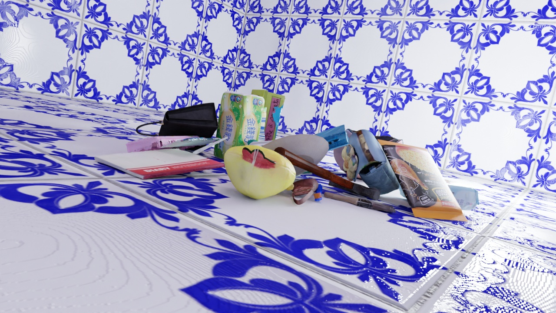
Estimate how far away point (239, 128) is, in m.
1.079
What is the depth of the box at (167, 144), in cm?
97.6
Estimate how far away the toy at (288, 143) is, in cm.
107.1
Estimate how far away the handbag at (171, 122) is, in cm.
109.1
